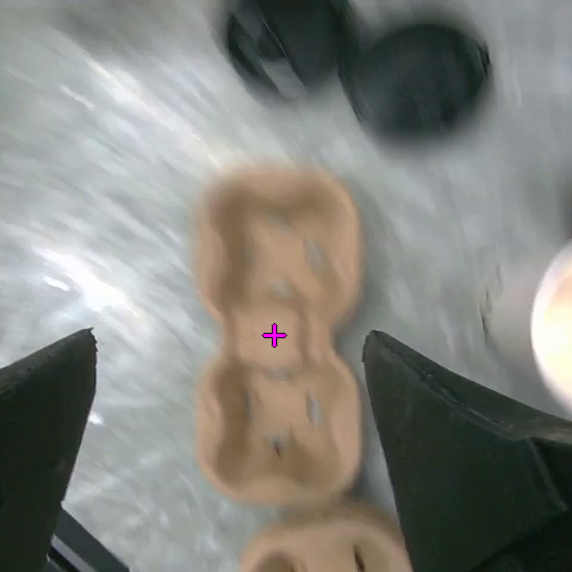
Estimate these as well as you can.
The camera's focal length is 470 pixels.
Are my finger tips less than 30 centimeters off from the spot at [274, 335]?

yes

